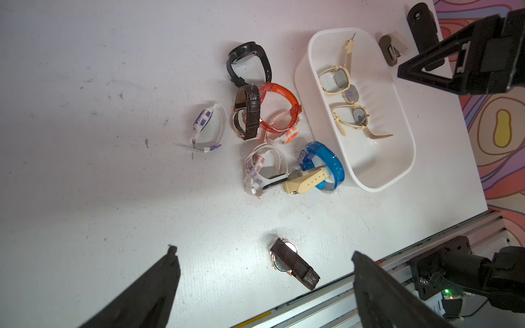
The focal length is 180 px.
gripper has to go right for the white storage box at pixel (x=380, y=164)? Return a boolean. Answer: true
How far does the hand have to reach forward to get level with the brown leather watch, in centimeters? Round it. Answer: 8
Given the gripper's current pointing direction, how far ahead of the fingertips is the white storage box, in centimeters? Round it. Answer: 26
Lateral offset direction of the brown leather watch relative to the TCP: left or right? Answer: right
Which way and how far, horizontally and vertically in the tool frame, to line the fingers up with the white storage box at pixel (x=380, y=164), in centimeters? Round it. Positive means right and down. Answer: (23, 8)
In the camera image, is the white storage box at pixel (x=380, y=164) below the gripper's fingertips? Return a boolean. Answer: false
